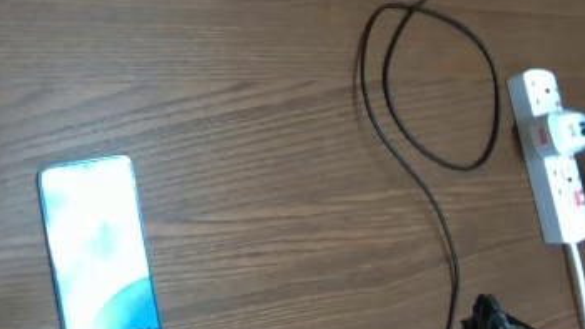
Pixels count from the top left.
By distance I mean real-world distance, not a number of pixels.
As the crow flies, the spot at pixel (x=532, y=152) to the spot at pixel (x=415, y=12) is twenty-two centimetres.
Seen from the camera, the spot at pixel (x=532, y=152) lies at a depth of sixty-nine centimetres.
For the spot at pixel (x=62, y=242) versus the spot at pixel (x=331, y=212), closer to the camera is the spot at pixel (x=62, y=242).
From where the picture was taken, the spot at pixel (x=251, y=261) is about forty-nine centimetres away.
From the camera's viewpoint, the farther of the spot at pixel (x=415, y=12) and the spot at pixel (x=310, y=184) is the spot at pixel (x=415, y=12).
